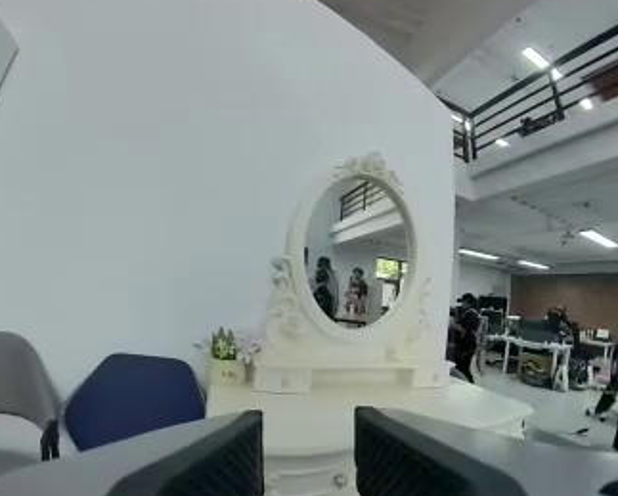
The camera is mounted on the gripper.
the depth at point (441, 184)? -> 1254mm
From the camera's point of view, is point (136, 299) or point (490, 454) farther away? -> point (136, 299)
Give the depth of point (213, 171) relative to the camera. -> 943mm
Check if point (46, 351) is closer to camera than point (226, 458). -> no
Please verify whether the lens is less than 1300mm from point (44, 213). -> yes
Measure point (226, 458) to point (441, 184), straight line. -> 1382mm
